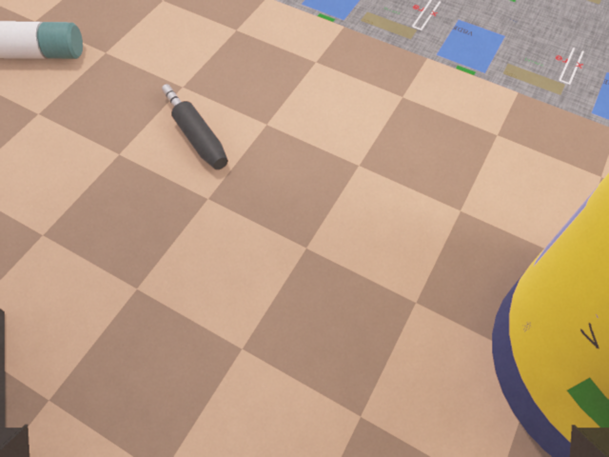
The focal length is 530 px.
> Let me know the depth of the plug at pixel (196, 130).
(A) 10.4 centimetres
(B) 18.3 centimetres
(B) 18.3 centimetres
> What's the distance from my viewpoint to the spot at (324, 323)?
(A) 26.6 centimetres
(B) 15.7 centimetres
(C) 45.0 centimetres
(B) 15.7 centimetres
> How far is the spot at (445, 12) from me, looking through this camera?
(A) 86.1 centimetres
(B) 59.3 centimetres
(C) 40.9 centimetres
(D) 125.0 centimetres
(D) 125.0 centimetres
